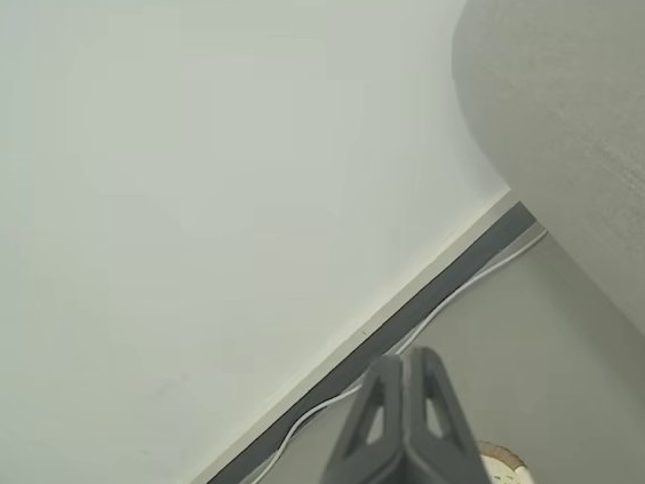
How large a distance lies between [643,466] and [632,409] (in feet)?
0.20

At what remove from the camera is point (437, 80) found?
0.67m

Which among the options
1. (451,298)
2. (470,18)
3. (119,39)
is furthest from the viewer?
(451,298)

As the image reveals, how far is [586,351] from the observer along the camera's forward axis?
1.916 feet

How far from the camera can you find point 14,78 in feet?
2.00

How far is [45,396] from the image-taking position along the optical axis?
32.39 inches

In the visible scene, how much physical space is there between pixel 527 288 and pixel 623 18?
489mm

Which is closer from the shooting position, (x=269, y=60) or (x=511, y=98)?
(x=511, y=98)

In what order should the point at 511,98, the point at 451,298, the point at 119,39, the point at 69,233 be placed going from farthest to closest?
the point at 451,298
the point at 69,233
the point at 119,39
the point at 511,98

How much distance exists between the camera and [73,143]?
0.65m

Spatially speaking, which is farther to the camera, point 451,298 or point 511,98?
point 451,298

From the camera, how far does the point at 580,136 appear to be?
276 mm

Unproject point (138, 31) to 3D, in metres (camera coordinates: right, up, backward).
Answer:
(-0.176, 0.202, -0.603)

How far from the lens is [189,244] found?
0.73 meters

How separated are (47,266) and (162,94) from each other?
0.26 m

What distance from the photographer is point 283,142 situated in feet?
2.23

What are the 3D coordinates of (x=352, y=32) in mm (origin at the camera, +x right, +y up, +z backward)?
(33, 220, -628)

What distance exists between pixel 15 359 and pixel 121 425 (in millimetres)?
180

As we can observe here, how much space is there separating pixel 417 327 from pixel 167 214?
38.0 centimetres

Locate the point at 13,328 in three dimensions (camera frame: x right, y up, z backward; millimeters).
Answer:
(-391, -113, -757)

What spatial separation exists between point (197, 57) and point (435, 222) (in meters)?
0.35

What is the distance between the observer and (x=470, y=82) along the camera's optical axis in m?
0.44

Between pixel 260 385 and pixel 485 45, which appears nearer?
pixel 485 45
